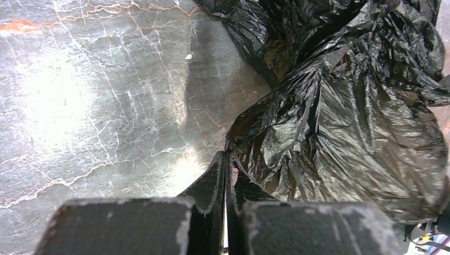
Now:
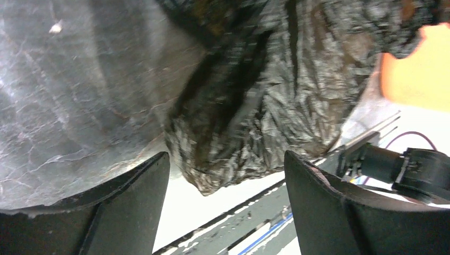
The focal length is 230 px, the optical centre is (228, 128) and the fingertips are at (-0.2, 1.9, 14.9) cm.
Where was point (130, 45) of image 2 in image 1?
[232, 72]
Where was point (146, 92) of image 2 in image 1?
[237, 109]
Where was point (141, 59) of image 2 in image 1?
[239, 83]
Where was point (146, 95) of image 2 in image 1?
[236, 111]
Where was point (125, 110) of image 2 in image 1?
[219, 121]
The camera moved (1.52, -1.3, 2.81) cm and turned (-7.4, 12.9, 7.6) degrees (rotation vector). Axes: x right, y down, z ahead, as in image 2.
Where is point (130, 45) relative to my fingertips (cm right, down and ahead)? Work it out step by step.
In image 1: (232, 72)
Lens distortion: small
Corrected for the turn = (232, 72) rotated by (7.4, -12.9, -7.6) degrees = (169, 41)
Disparity in x = 169 - 130 = 39 px
Pixels from centre = 169 - 228 = -59 px
Depth = (focal length * move right - pixels from centre * move ahead) / disparity = (230 * 1.52 - (-59) * 2.81) / 39 = (349.6 - (-165.79)) / 39 = 515.39 / 39 = 13.2 cm
Right of the camera = (x - centre x) * depth / focal length = (130 - 228) * 13.2 / 230 = -5.6 cm
Down from the camera = (y - centre y) * depth / focal length = (45 - 128) * 13.2 / 230 = -4.8 cm
Offset = (right, down, depth) - fingertips = (-5.6, -4.8, 13.2) - (-0.2, 1.9, 14.9) = (-5.4, -6.7, -1.7) cm
Between the fingers? no
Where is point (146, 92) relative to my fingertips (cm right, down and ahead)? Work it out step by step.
In image 1: (237, 109)
Lens distortion: small
Corrected for the turn = (237, 109) rotated by (7.4, -12.9, -7.6) degrees = (180, 80)
Disparity in x = 180 - 146 = 34 px
Pixels from centre = 180 - 228 = -48 px
Depth = (focal length * move right - pixels from centre * move ahead) / disparity = (230 * 1.52 - (-48) * 2.81) / 34 = (349.6 - (-134.88)) / 34 = 484.48 / 34 = 14.2 cm
Right of the camera = (x - centre x) * depth / focal length = (146 - 228) * 14.2 / 230 = -5.1 cm
Down from the camera = (y - centre y) * depth / focal length = (92 - 128) * 14.2 / 230 = -2.2 cm
Offset = (right, down, depth) - fingertips = (-5.1, -2.2, 14.2) - (-0.2, 1.9, 14.9) = (-4.9, -4.1, -0.7) cm
Between the fingers? no
